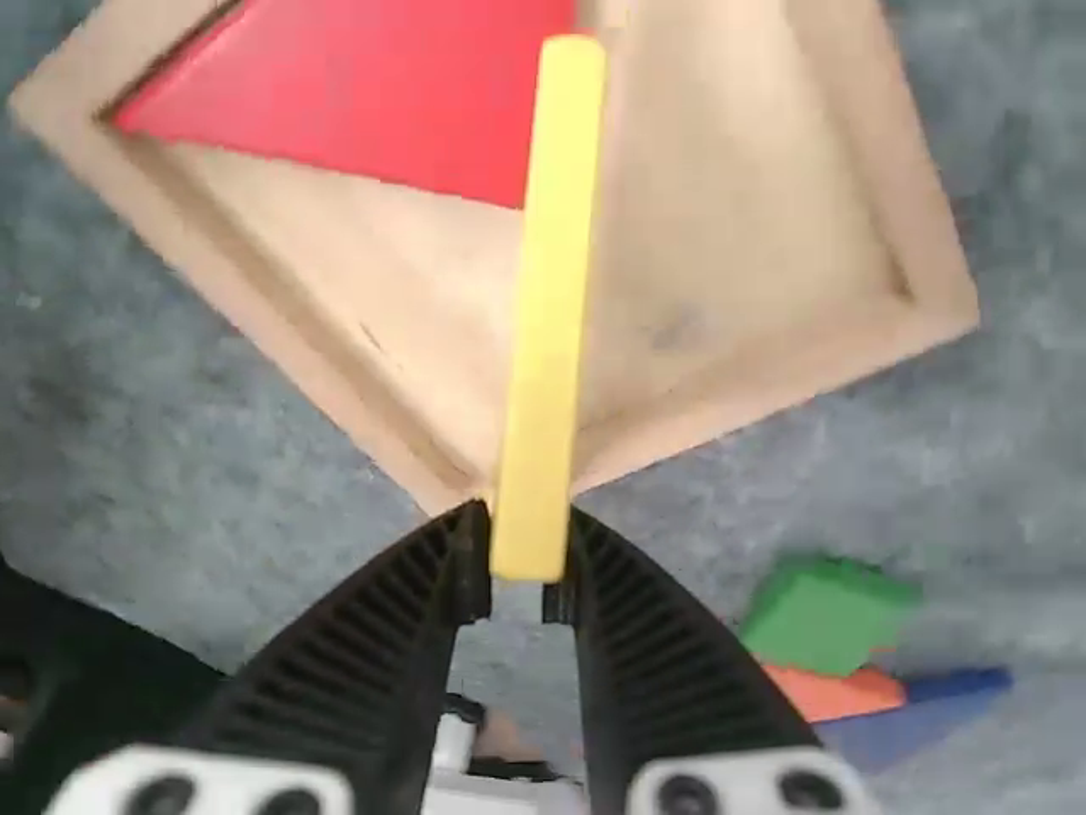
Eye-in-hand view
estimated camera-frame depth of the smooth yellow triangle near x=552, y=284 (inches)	5
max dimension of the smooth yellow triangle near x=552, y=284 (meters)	0.08
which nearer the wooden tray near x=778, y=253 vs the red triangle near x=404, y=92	red triangle
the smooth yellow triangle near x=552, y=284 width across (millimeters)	11
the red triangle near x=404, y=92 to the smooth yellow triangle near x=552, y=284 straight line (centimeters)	4
